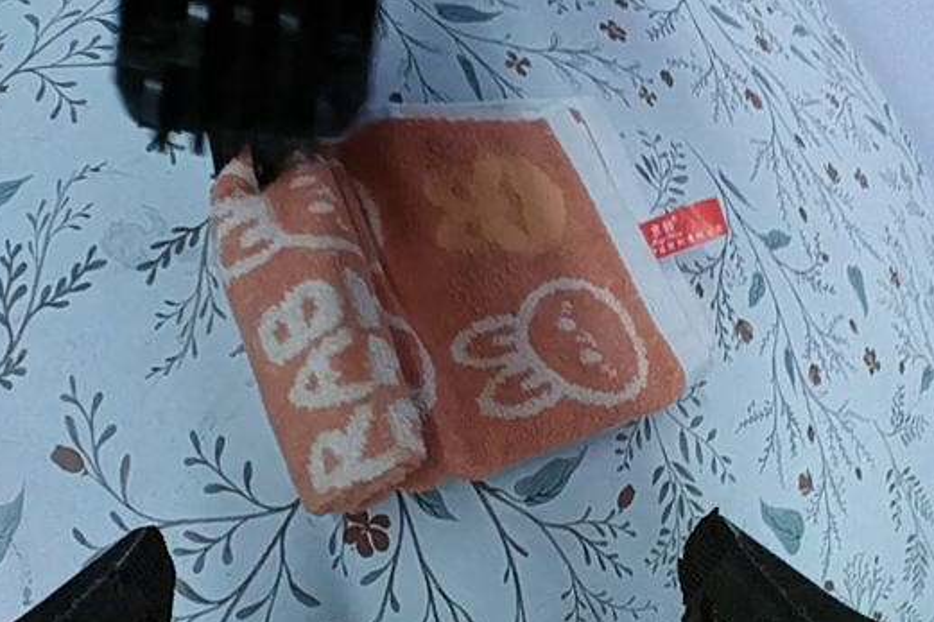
**Question:** Is the gripper's left side, from the camera's view, the side facing the red tag at pixel 698,224?
**Answer:** no

**Question:** If the gripper closed right now aiming at the red tag at pixel 698,224, on which side of the gripper, from the camera's view, would the red tag at pixel 698,224 be left behind, right or left?
**Answer:** right

